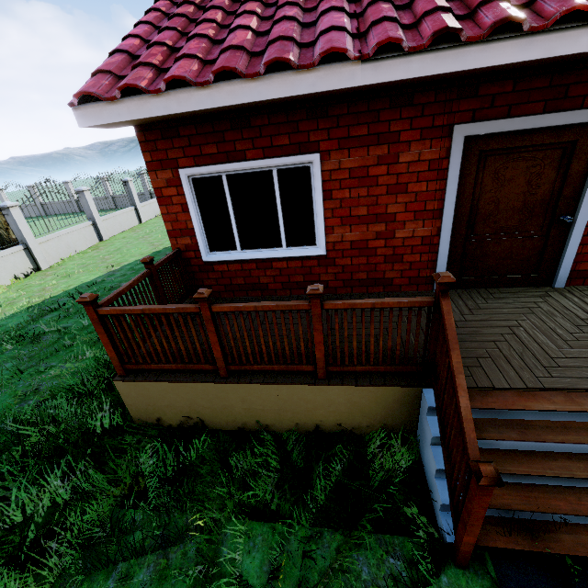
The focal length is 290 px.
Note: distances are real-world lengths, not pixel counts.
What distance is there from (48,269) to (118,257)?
2.46 meters

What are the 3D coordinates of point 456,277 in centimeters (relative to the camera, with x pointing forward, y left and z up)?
(444, -245, 26)

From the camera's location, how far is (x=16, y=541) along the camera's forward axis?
9.18 ft

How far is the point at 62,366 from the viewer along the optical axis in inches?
206

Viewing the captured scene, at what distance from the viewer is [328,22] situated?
312cm

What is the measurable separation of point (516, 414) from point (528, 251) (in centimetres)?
258

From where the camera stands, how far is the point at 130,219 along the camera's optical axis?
1536cm

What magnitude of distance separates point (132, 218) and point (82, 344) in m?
11.8

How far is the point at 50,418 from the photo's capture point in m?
4.10

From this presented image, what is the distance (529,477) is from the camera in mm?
2461

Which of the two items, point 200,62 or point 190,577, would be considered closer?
point 190,577

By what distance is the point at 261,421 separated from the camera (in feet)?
11.5

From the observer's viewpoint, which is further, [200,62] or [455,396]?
[200,62]

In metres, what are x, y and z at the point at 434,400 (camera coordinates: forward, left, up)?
(2.80, -1.34, -1.01)

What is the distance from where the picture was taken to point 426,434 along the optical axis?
2840mm

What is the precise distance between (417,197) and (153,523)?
4715 millimetres

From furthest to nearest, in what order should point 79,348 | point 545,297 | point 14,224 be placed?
1. point 14,224
2. point 79,348
3. point 545,297

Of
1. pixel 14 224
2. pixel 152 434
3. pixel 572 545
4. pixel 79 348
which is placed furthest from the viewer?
pixel 14 224

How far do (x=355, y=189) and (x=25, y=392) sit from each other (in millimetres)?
6005

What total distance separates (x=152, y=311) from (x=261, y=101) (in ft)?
8.39

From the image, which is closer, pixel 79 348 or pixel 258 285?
pixel 258 285

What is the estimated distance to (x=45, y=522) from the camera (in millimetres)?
2963

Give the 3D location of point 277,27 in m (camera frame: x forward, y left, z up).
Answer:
(3.34, 0.18, 3.04)
